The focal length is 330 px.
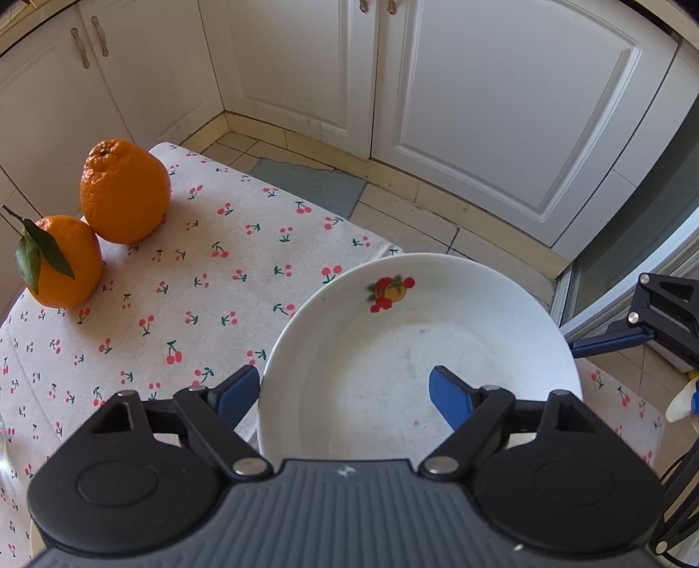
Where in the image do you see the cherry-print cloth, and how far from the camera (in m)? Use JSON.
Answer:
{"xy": [196, 261], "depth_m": 0.231}

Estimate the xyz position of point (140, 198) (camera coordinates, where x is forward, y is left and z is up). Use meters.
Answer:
(0.208, 0.159, 0.074)

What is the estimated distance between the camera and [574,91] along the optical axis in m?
0.415

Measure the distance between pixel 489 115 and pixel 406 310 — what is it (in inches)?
24.91

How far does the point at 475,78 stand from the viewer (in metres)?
0.530

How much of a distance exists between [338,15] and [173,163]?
582 mm

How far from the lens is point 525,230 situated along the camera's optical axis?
0.782m

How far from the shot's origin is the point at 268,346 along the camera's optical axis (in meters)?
0.203

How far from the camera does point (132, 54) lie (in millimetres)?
582

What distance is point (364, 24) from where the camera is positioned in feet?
1.749

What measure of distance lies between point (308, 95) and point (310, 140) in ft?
0.586

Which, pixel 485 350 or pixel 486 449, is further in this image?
pixel 485 350

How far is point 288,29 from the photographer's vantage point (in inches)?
24.72

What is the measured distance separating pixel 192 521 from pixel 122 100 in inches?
42.19

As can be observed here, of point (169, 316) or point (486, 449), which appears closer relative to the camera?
point (486, 449)

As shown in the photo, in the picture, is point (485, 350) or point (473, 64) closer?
point (485, 350)

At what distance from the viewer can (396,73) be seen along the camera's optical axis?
622 millimetres

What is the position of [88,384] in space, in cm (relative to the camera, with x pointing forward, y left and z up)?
(18.3, 19.6, -6.9)
